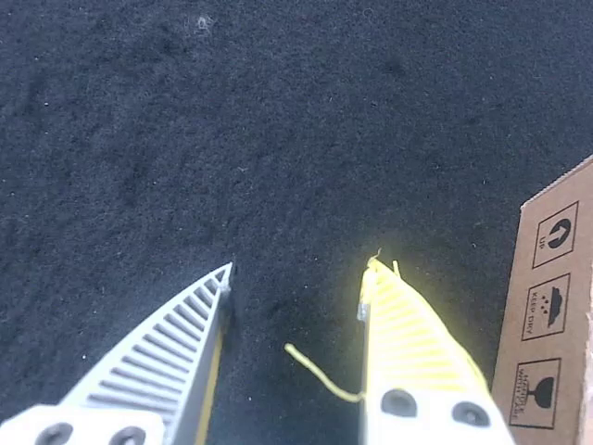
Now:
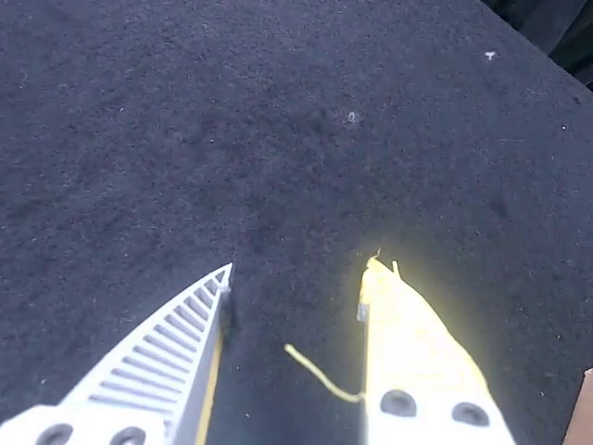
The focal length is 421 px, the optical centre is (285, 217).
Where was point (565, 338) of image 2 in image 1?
[491, 179]
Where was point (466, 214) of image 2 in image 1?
[357, 87]
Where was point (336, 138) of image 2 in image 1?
[192, 52]
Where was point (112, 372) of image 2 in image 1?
on the gripper
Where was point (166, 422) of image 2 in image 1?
on the gripper
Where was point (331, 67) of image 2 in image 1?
out of view
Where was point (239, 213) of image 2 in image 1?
[99, 171]
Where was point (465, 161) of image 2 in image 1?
[345, 29]
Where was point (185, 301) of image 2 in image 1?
on the gripper
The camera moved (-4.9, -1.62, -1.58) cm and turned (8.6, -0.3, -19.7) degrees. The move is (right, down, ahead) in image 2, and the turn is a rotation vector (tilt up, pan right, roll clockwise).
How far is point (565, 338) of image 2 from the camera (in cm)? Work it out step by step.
Match in image 1: (491, 179)
Lens distortion: small
With the camera's turn undone = (491, 179) rotated by (-8.6, 0.3, 19.7) degrees = (486, 314)
Parallax in x = 486 - 565 = -79 px
Pixels from centre = 486 - 285 = 201 px
Depth = (focal length · move right - pixels from centre · move ahead) / parallax = (421 · (-4.9) - 201 · (-1.58)) / (-79) = (-2062.9 - (-317.58)) / (-79) = -1745.32 / (-79) = 22.1 cm
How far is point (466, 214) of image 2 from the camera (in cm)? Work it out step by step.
Match in image 1: (357, 87)
Lens distortion: small
With the camera's turn undone = (357, 87) rotated by (-8.6, 0.3, 19.7) degrees = (385, 183)
Parallax in x = 385 - 466 = -81 px
Pixels from centre = 385 - 285 = 100 px
Depth = (focal length · move right - pixels from centre · move ahead) / parallax = (421 · (-4.9) - 100 · (-1.58)) / (-81) = (-2062.9 - (-158)) / (-81) = -1904.9 / (-81) = 23.5 cm
